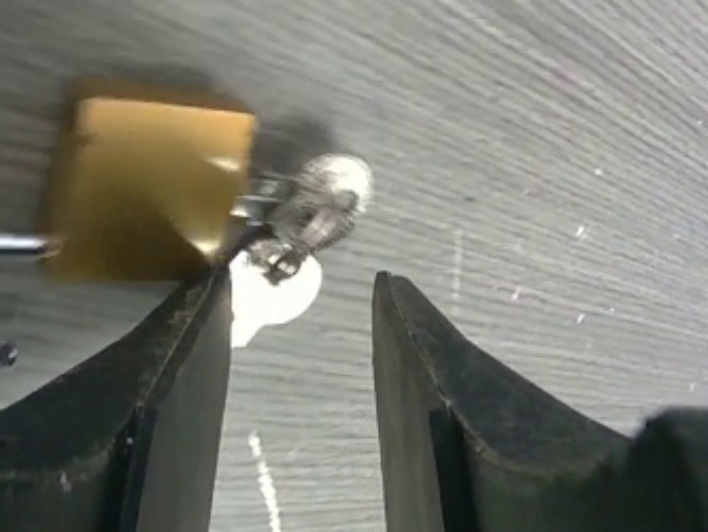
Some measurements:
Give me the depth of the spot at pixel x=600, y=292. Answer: 23.3 cm, roughly.
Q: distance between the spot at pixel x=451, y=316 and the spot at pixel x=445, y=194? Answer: Just about 3.7 cm.
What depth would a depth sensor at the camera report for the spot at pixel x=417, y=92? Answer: It's 15.2 cm away.
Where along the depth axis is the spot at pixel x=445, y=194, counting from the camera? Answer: I'd say 17.3 cm.
